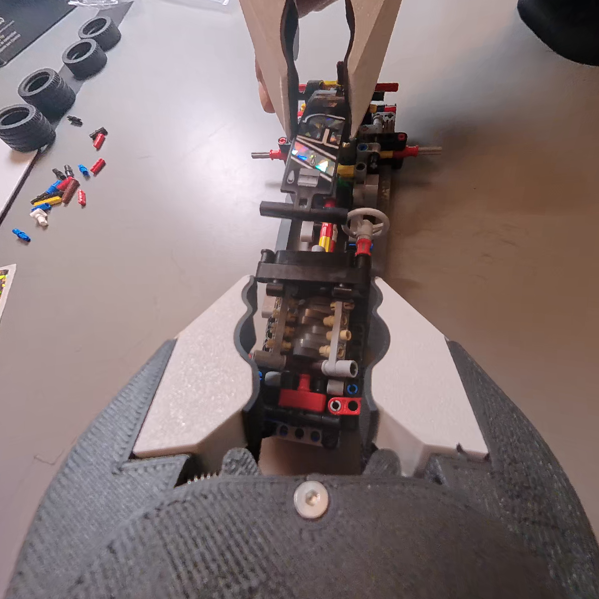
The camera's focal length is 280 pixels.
Q1. Please tell me whether pixel column 153, row 12 or pixel column 479, row 165 is farther from the camera.
A1. pixel column 153, row 12

Q2. Which has the larger distance to the camera, pixel column 414, row 106 or pixel column 52, row 16?
A2. pixel column 52, row 16

Q3. Say how far pixel column 414, row 106 is from pixel column 68, row 313. I need it in cm.
A3. 31.2 cm

Q4. Camera-to-pixel column 68, row 313 range? I need it in cm.
A4. 22.1 cm

